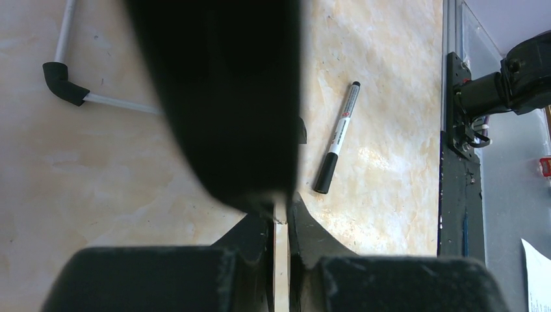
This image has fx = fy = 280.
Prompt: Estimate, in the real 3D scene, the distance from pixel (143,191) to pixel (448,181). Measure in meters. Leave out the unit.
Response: 0.399

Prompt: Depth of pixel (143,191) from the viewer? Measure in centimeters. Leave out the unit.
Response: 17.2

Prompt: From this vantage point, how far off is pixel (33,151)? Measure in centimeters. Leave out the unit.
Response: 14.6

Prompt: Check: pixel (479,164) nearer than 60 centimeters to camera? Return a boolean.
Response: true

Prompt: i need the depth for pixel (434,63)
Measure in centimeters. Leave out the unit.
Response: 45.8

